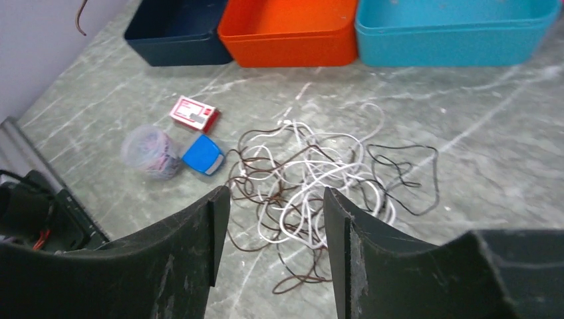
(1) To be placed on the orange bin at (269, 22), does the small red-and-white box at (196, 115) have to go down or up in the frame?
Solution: up
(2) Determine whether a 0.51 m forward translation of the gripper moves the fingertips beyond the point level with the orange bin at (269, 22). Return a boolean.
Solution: true
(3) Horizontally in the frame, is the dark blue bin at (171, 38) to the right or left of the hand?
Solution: left
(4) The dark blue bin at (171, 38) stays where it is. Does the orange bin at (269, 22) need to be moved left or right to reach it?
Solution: left
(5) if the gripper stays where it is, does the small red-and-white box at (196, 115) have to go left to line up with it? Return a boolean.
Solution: false
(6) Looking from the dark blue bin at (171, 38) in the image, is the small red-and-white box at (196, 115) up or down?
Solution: down
